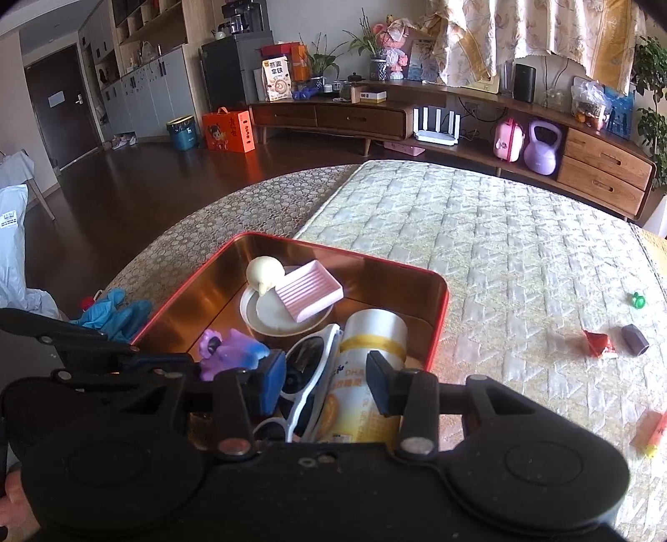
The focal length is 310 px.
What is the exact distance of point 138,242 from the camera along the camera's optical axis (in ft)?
4.57

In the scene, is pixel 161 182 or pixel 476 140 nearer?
pixel 476 140

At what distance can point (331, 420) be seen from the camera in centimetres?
15.3

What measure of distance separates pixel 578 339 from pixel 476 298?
0.374ft

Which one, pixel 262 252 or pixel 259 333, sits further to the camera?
pixel 262 252

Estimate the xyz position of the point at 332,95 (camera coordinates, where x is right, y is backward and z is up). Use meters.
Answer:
(0.032, -1.687, 1.182)

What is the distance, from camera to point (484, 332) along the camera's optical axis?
0.788 feet

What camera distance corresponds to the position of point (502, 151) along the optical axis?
124.5 centimetres

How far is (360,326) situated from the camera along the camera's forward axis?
0.637ft

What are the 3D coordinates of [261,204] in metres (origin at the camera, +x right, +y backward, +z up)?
(-0.098, -0.444, 0.119)

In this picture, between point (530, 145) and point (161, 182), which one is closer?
point (530, 145)

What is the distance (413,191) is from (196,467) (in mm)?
424

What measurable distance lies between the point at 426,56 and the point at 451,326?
180.1cm

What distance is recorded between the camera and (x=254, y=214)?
421 millimetres

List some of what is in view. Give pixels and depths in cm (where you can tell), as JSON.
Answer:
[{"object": "orange stick", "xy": [655, 430]}, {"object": "sunglasses", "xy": [311, 359], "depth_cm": 19.0}, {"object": "dark block", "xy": [635, 340]}, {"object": "red wrapper", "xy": [599, 344]}, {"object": "green pin", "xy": [637, 300]}]

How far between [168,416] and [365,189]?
1.333ft

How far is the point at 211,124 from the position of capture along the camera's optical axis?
2.04 m

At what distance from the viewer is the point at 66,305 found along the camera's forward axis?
1106 mm
